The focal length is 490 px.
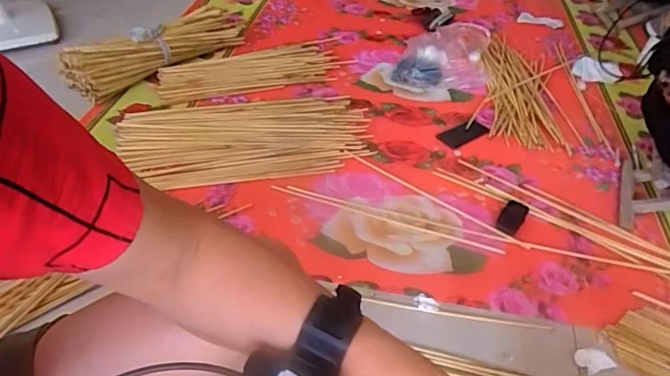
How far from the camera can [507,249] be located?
3.583 feet

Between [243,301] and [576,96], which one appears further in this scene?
[576,96]

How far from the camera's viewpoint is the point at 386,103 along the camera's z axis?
1522 mm

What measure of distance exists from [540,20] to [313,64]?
111.7 cm

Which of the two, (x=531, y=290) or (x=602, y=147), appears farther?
(x=602, y=147)

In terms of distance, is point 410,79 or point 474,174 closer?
point 474,174

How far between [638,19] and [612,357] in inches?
66.17

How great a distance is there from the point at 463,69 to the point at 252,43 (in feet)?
2.349

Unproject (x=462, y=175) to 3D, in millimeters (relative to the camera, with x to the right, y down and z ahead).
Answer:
(333, -32, 1287)

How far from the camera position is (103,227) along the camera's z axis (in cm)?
28.4

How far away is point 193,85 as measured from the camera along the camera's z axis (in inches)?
57.43

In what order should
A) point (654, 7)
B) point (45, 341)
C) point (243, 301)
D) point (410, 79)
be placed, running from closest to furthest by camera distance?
point (243, 301) → point (45, 341) → point (410, 79) → point (654, 7)

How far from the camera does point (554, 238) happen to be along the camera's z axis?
3.707 ft

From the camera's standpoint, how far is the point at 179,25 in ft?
5.042

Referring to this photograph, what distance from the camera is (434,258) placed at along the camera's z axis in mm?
1070

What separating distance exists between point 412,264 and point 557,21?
1621mm

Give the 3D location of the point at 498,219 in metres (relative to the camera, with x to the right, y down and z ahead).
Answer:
(0.385, 0.074, 1.154)

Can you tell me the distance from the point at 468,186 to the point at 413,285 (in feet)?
1.208

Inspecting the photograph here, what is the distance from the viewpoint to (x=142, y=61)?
1455 millimetres

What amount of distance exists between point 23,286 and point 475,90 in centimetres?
132.2

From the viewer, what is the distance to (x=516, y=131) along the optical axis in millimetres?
1448

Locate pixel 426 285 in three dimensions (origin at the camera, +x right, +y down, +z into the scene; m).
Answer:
(0.186, 0.200, 1.005)

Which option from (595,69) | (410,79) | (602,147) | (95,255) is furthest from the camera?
(595,69)
